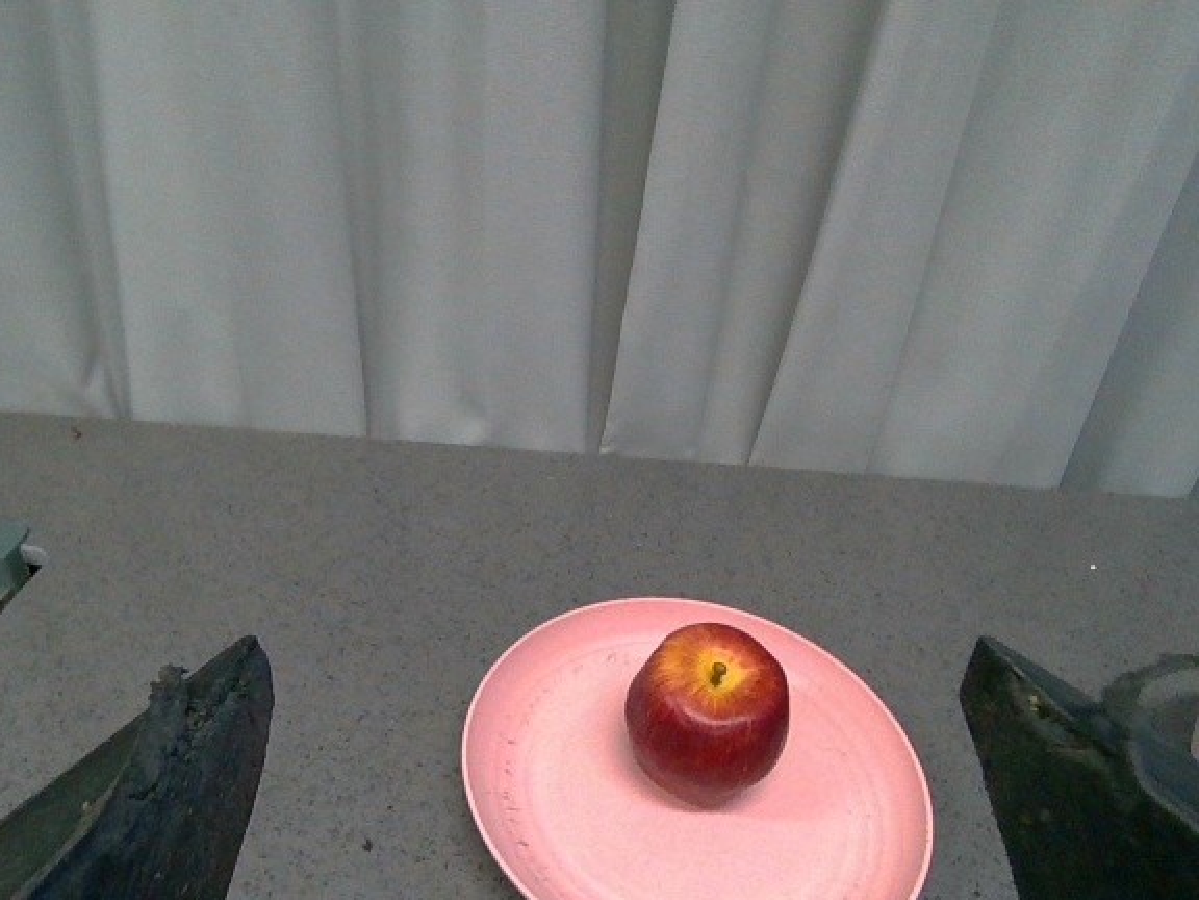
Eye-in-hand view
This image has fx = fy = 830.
Q: Is the 0.04m opening of the gripper too small for the apple? Return a boolean.
A: true
Q: Express, in the camera's frame, the shift needed to bring the apple at [704, 713] to the location of the plate at [575, 834]: left/right, up/down, forward/back.
A: 0.058m to the left / 0.062m down / 0.017m forward
